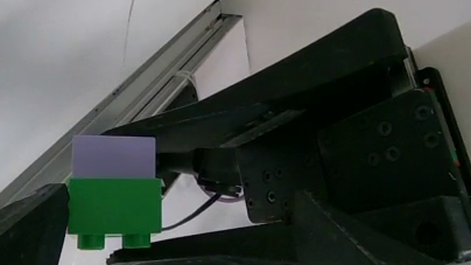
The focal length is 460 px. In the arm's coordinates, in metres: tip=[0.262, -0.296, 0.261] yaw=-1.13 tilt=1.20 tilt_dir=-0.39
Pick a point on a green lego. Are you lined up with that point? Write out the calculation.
Green lego: at (106, 206)
Where the gripper would land if lowered straight down: (125, 187)
Offset right in the picture ≈ -0.005 m
Offset up in the picture ≈ -0.005 m
Picture right, in the arm's axes = (cos(yaw), sin(yaw)) = (cos(-1.13), sin(-1.13)) = (0.427, -0.904)
Picture up, in the arm's axes = (-sin(yaw), cos(yaw)) = (0.904, 0.427)
Move = offset right × picture right + offset up × picture up = -0.005 × (0.427, -0.904) + (-0.005) × (0.904, 0.427) = (-0.007, 0.002) m
Goal = tip + move = (0.262, -0.296) + (-0.007, 0.002) = (0.255, -0.294) m
Length of the move = √((-0.007)² + 0.002²) = 0.007 m
Lined up (within 0.02 m)? 0.007 < 0.02, so yes
